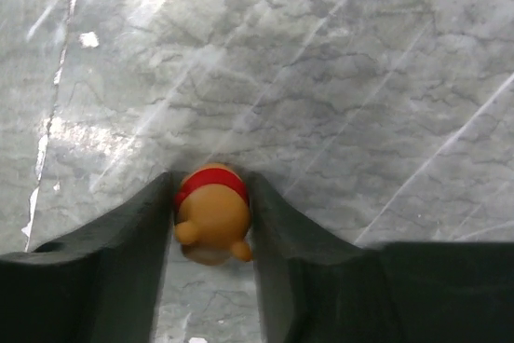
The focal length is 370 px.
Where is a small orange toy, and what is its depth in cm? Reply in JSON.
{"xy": [212, 221], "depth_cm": 11.4}
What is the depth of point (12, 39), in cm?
13.6
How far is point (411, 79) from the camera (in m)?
0.146
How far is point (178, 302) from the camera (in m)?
0.166
